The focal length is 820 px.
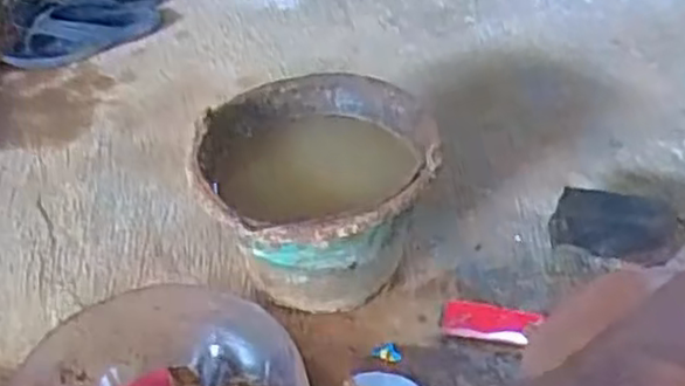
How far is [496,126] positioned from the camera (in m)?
1.058

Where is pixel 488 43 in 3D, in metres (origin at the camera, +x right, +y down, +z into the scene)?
(0.219, -0.225, 1.234)

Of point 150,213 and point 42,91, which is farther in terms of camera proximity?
point 42,91

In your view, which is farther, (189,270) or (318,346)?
(189,270)

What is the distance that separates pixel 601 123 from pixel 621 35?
22.5cm

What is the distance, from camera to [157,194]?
101.0 cm

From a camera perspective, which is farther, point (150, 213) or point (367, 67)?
point (367, 67)

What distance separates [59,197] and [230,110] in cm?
30.3

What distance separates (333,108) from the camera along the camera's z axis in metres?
0.908

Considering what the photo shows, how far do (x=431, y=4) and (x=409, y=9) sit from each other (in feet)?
0.141

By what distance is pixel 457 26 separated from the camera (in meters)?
1.275

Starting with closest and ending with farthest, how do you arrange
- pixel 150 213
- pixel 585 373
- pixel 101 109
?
pixel 585 373, pixel 150 213, pixel 101 109

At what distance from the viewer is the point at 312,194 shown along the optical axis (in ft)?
2.812

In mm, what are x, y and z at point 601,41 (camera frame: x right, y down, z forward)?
(378, -221, 1200)

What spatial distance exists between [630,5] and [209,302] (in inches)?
34.07

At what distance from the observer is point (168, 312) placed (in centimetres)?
73.9

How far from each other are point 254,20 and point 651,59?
2.055ft

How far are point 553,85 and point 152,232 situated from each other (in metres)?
0.571

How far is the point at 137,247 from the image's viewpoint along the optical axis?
961mm

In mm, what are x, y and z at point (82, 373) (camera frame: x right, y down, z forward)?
(-236, 163, 733)

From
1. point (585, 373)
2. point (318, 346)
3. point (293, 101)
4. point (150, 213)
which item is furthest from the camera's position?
point (150, 213)

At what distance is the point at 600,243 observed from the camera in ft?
2.889

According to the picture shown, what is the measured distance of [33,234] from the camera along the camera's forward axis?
0.988 meters
